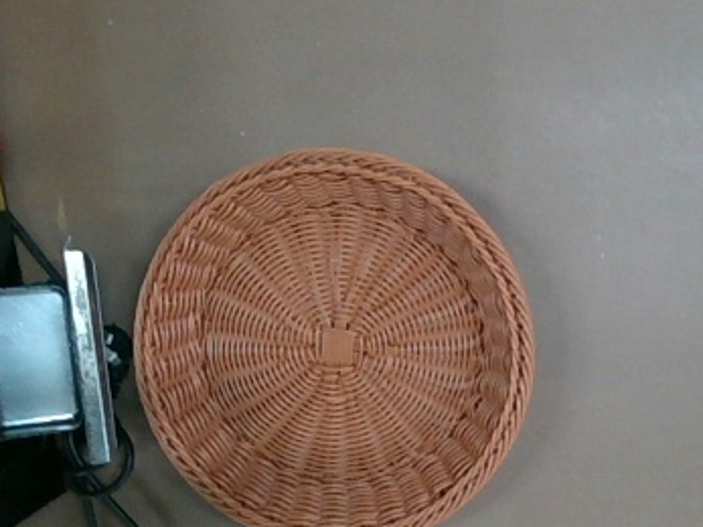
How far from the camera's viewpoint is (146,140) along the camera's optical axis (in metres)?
0.638

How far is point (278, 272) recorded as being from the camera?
2.018 feet

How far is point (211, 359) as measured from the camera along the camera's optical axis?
0.625 m

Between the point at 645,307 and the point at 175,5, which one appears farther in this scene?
the point at 175,5

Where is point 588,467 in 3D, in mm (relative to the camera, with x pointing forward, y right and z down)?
(603, 190, 163)

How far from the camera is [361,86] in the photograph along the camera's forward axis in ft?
2.014

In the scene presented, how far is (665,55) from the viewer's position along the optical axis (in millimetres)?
582

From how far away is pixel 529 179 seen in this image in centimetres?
59.9

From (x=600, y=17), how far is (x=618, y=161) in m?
0.106

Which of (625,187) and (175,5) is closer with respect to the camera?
(625,187)

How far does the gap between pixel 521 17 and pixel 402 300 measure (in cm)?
22.9

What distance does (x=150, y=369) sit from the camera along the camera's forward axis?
0.589 m

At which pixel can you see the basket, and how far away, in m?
(333, 345), 0.610 m

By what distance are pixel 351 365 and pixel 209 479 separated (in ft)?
0.447

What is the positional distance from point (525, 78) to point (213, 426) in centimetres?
35.8

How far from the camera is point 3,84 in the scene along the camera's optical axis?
2.135ft

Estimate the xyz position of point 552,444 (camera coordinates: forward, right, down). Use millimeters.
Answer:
(606, 160, 145)

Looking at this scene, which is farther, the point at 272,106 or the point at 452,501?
the point at 272,106
